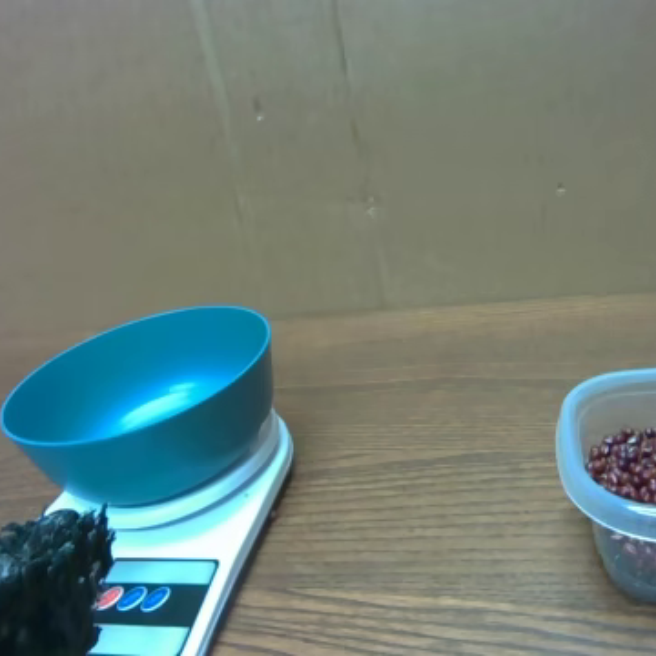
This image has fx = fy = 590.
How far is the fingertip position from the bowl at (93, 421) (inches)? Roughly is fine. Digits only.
15

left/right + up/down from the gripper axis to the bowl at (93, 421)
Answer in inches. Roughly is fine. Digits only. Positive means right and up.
[-9, -7]

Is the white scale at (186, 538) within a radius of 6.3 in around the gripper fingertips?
no

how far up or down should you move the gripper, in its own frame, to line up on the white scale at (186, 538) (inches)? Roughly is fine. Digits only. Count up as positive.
-7

